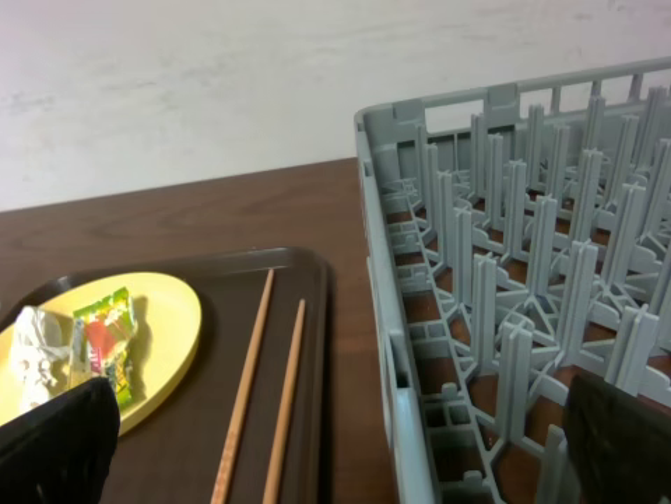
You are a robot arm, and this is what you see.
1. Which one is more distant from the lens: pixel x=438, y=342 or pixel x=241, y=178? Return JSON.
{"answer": "pixel x=241, y=178"}
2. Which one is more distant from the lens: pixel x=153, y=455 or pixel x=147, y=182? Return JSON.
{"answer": "pixel x=147, y=182"}
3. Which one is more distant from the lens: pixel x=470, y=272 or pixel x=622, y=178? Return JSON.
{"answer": "pixel x=622, y=178"}
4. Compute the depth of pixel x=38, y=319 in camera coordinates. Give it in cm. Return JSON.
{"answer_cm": 35.8}
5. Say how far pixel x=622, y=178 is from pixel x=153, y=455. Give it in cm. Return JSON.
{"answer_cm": 42.4}
